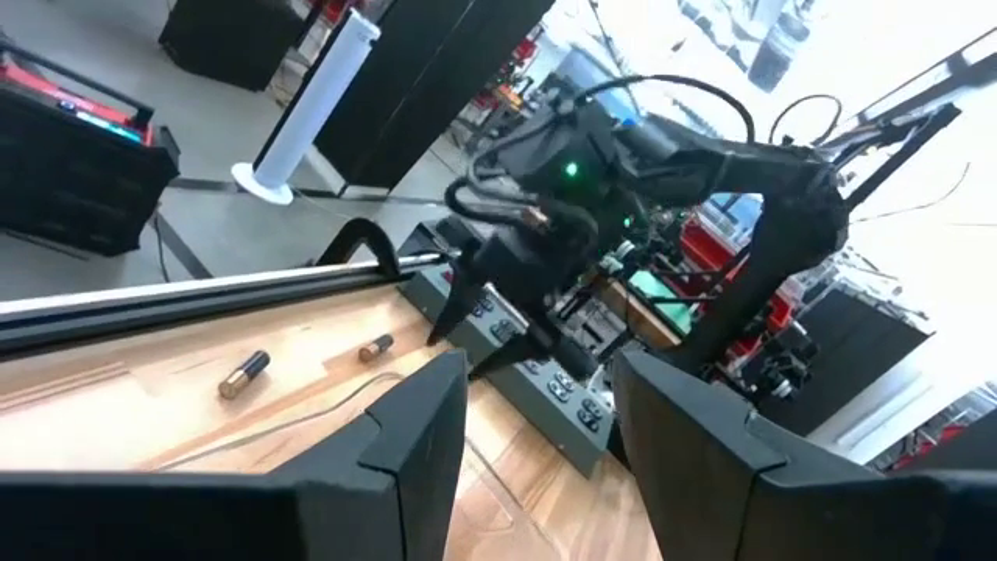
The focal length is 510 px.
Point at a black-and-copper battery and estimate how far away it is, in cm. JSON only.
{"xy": [243, 374], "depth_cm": 37.1}
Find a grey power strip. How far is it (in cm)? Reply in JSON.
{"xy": [555, 402], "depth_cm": 61.2}
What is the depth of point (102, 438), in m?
0.284
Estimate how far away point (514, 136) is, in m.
0.377
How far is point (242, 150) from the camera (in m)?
2.587
